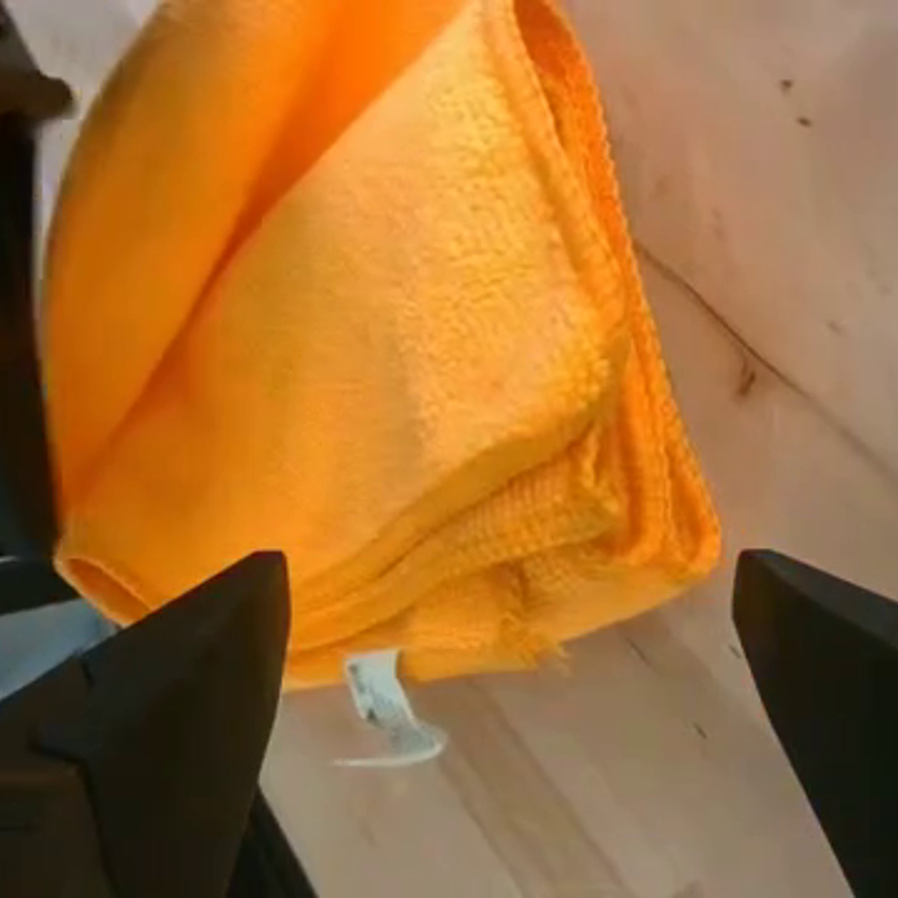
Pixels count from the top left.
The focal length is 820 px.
keeping the gripper still, which horizontal direction in the frame should the yellow towel near <357, 390> go to line up with it? right
On the screen, to get to the yellow towel near <357, 390>, which vertical direction does the white tag near <415, 737> need to take? up
Are the jaws located right of the white tag near <415, 737> in this frame? Yes
Does a 0.02 m forward stroke of the gripper leave the fingertips short of the white tag near <415, 737>? Yes
